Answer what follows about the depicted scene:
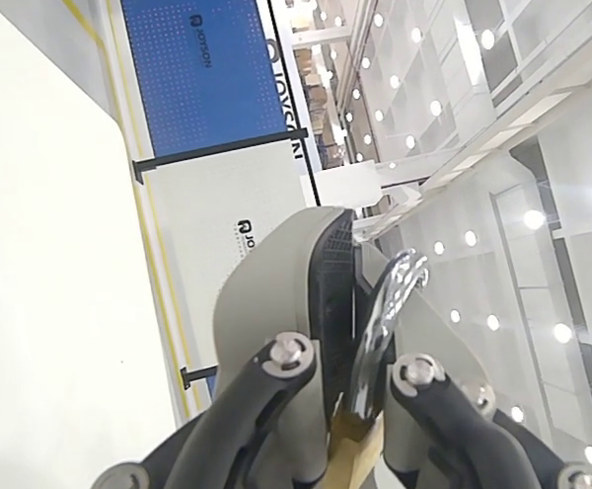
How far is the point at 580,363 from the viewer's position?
17.106ft

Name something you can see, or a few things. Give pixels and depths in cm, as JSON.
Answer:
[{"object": "silver shackle", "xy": [373, 351], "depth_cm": 11.1}]

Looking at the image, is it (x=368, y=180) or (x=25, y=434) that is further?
(x=368, y=180)

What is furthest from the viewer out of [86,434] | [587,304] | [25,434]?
[587,304]

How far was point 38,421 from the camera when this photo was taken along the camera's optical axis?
354 mm

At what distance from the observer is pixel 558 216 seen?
5.244 meters

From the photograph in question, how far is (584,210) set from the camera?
4910 mm

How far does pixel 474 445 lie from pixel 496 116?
606.1 centimetres

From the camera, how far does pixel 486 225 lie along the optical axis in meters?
6.382

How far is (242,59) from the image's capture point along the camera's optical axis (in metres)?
3.348

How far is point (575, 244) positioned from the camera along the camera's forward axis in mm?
5075

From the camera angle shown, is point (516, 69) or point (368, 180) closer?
point (516, 69)

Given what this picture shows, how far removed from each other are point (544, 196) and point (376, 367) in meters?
6.188

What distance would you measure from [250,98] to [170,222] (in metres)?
1.009

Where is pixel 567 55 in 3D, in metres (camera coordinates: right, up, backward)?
(2.742, 1.926, -4.452)

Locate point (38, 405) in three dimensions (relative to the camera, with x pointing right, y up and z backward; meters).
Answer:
(-0.186, -0.117, -0.357)

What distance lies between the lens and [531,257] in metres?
5.735

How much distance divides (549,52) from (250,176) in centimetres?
365.5
